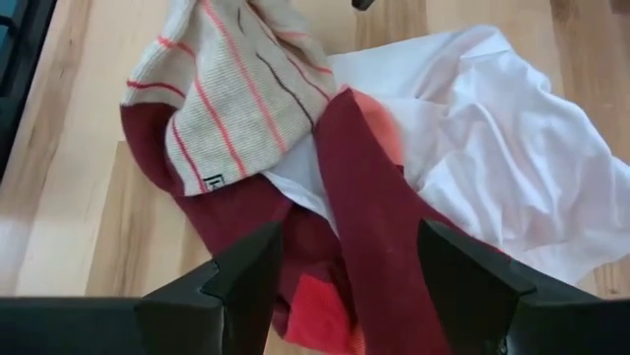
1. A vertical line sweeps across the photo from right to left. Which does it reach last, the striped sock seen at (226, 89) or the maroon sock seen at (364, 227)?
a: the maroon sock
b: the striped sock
b: the striped sock
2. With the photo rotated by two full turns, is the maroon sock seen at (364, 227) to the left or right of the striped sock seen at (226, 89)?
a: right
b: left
a: right
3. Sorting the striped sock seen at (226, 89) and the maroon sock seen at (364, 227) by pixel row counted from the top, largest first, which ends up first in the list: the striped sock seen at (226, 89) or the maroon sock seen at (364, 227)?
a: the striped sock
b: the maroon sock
b: the maroon sock
